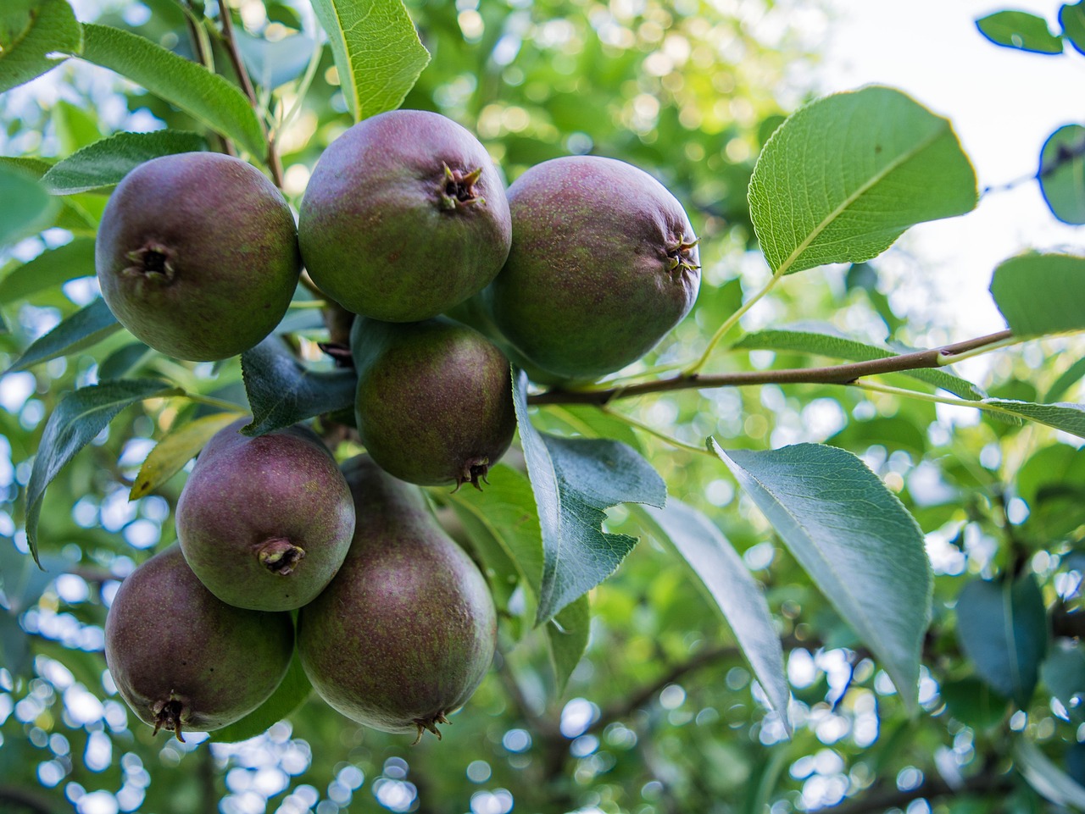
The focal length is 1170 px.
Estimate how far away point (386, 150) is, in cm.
31.7
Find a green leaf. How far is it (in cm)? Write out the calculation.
Location: (848, 545)
Endpoints: (713, 440), (917, 705)
Apparent span = sqrt((917 - 713)^2 + (705 - 440)^2) = 334 px
True span ≈ 8.7 cm
Distance from the camera = focal length * true span / apparent span = 1170 * 8.7 / 334 = 30.5 cm
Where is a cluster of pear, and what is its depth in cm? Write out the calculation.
Location: (413, 401)
Endpoints: (178, 731), (495, 167)
Apparent span = sqrt((495 - 178)^2 + (731 - 167)^2) = 647 px
True span ≈ 18.0 cm
Distance from the camera = focal length * true span / apparent span = 1170 * 18.0 / 647 = 32.6 cm
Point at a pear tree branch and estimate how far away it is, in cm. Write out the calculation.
Location: (787, 374)
Endpoints: (527, 400), (1018, 340)
Apparent span = sqrt((1018 - 527)^2 + (400 - 340)^2) = 495 px
True span ≈ 15.3 cm
Distance from the camera = focal length * true span / apparent span = 1170 * 15.3 / 495 = 36.2 cm
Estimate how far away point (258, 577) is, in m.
0.306
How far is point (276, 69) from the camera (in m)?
0.478
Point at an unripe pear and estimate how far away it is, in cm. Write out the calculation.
Location: (397, 616)
Endpoints: (388, 475), (402, 731)
Apparent span = sqrt((402 - 388)^2 + (731 - 475)^2) = 256 px
True span ≈ 7.3 cm
Distance from the camera = focal length * true span / apparent span = 1170 * 7.3 / 256 = 33.4 cm
